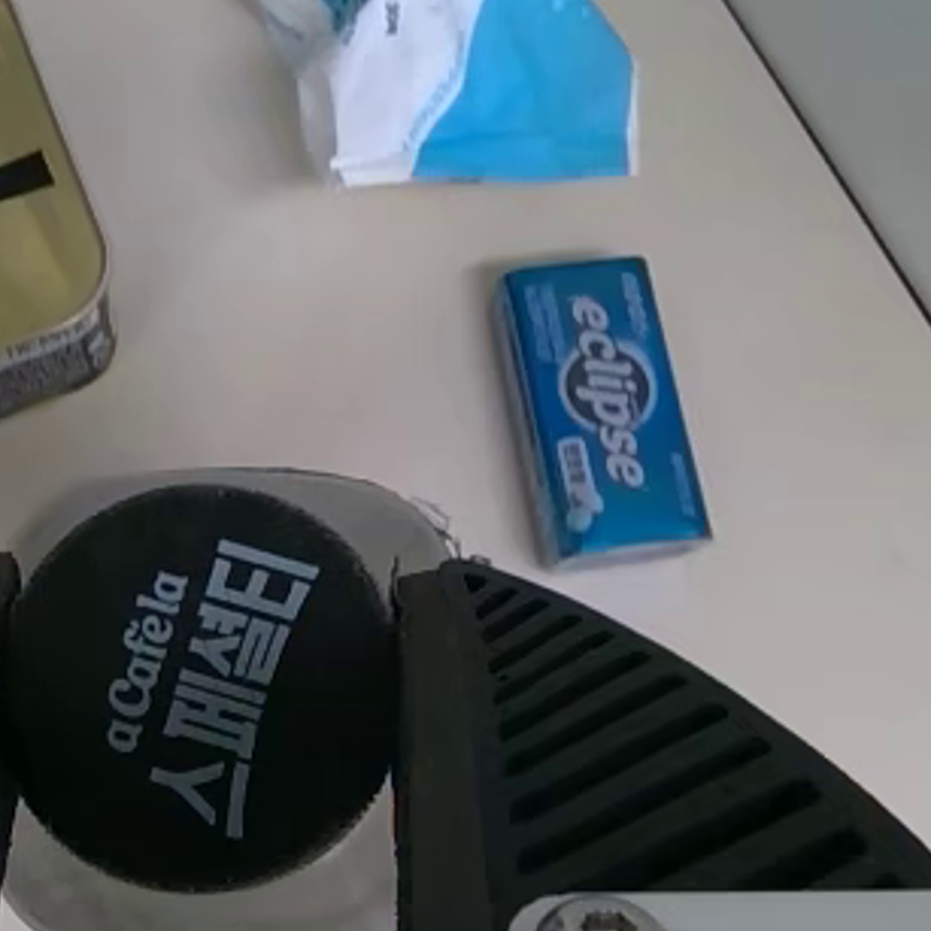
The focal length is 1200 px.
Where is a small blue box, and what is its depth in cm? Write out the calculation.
Pixel: (608, 413)
Edges: (568, 261), (627, 556)
Apparent size = sqrt((627 - 568)^2 + (556 - 261)^2) = 301 px
True size ≈ 7.8 cm
Depth = focal length * true size / apparent size = 1200 * 7.8 / 301 = 31.1 cm
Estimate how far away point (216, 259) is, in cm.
32.4
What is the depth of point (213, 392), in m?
0.32
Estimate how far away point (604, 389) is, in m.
0.30
